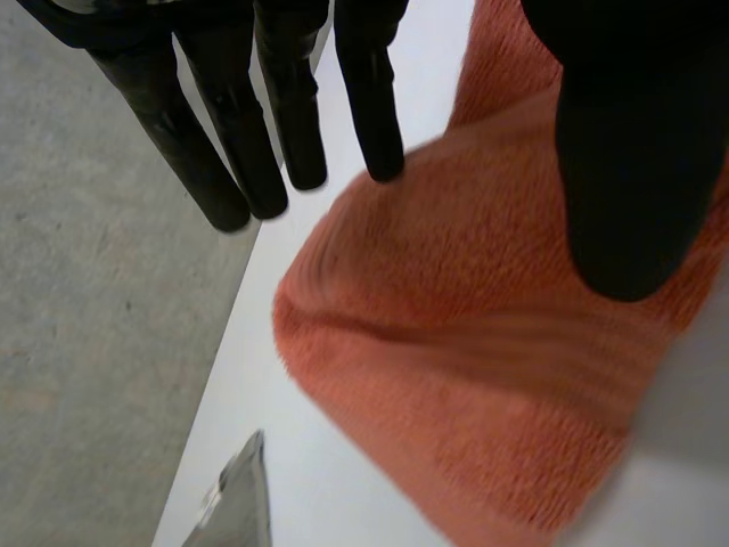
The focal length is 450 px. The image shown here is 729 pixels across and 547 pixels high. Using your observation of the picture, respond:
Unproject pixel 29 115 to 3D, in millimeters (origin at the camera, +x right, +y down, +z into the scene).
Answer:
(-311, -149, 409)

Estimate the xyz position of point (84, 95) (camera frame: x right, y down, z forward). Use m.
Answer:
(-0.274, -0.178, 0.433)

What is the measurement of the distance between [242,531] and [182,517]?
0.16 m

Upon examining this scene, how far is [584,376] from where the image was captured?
0.11m

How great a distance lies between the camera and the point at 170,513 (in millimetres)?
438

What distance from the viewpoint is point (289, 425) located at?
282 mm

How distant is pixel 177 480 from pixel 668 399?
47.7 cm

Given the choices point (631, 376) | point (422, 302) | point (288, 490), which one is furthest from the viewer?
point (288, 490)

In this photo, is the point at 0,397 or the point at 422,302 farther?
the point at 0,397

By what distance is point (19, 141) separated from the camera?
0.41 m

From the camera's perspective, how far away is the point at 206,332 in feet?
1.61

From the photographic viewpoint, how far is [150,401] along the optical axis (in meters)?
0.46

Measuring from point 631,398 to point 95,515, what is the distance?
0.51m

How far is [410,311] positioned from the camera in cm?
16.5

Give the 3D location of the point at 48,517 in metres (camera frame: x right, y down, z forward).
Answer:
(-0.297, 0.226, 0.415)

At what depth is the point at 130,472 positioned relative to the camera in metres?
0.45

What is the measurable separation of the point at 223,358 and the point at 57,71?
319mm

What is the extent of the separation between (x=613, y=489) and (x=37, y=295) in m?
0.47

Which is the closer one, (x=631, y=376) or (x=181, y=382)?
(x=631, y=376)

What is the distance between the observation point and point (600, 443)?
0.12 meters

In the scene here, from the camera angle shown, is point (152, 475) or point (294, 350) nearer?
point (294, 350)

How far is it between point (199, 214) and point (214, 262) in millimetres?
55

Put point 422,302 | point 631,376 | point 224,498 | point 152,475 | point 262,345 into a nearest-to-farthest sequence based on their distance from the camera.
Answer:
point 631,376 → point 422,302 → point 224,498 → point 262,345 → point 152,475
